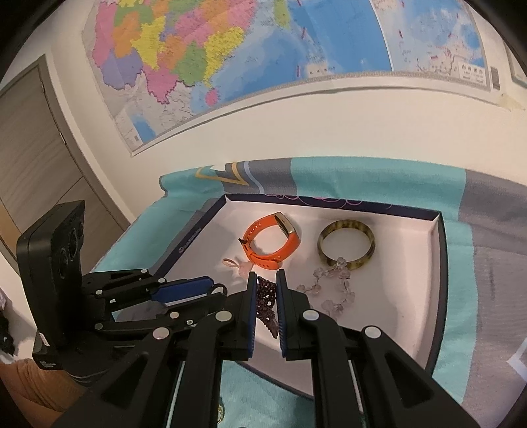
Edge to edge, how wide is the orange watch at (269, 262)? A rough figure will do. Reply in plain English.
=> Edge to edge, the orange watch at (269, 262) spans 6 centimeters.
